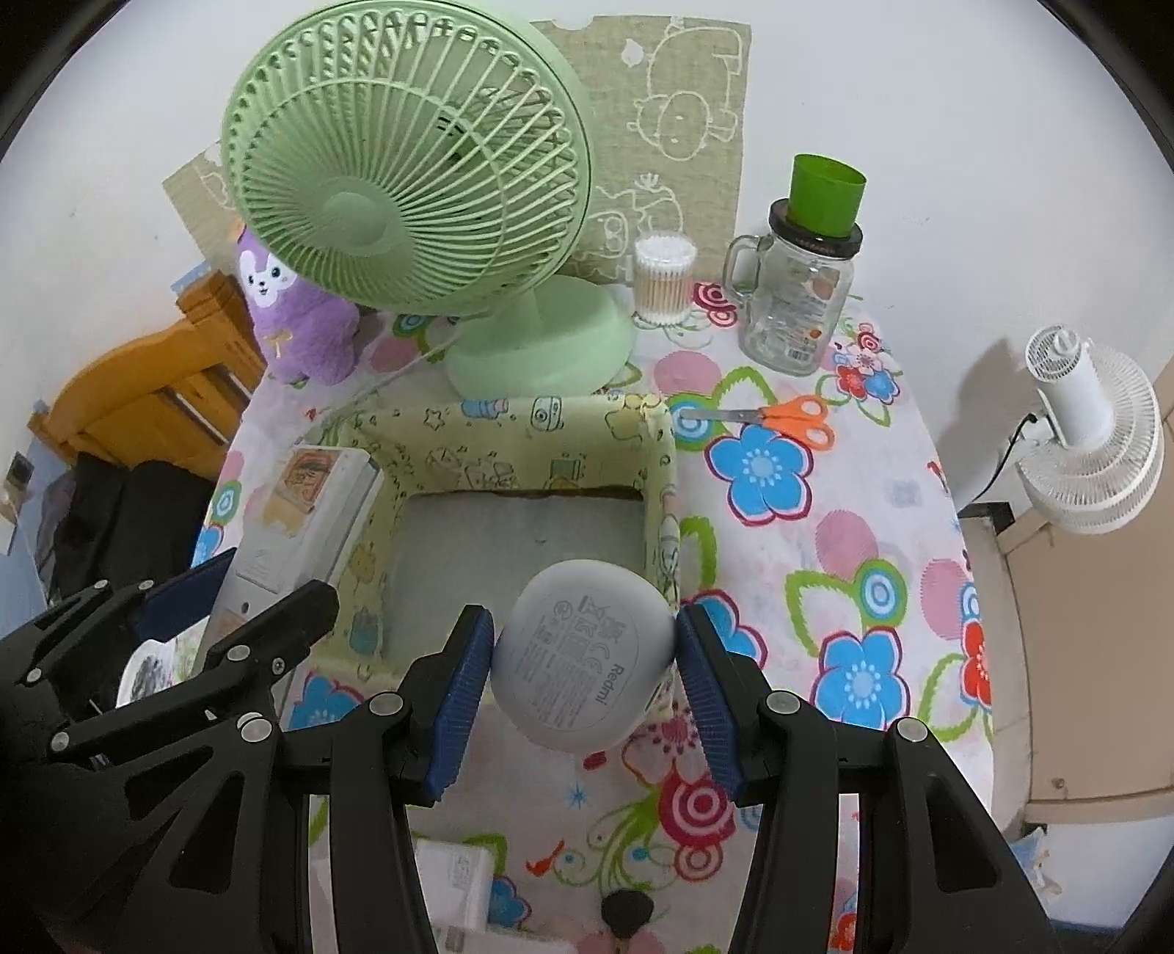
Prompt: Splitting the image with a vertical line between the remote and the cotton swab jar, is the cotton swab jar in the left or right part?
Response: Right

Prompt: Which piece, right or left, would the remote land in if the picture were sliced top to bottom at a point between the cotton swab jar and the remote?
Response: Left

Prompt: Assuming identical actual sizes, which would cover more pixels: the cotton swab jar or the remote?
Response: The remote

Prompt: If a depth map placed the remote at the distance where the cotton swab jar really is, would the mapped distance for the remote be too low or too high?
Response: Too high

